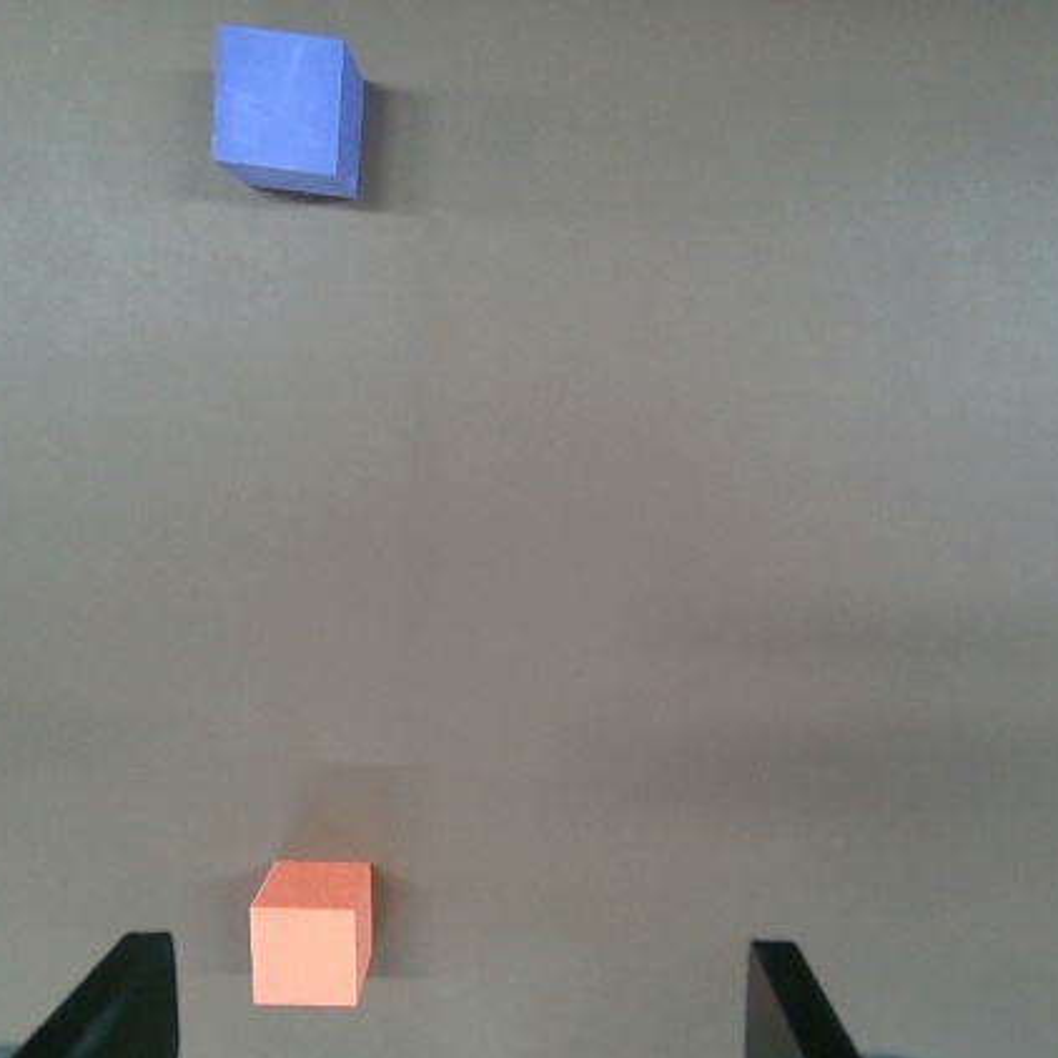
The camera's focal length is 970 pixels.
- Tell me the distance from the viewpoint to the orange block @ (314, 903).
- 22.1 inches
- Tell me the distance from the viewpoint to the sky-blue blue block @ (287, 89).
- 17.9 inches
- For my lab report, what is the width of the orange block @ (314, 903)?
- 2.6 inches
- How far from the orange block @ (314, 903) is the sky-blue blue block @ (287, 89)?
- 16.9 inches
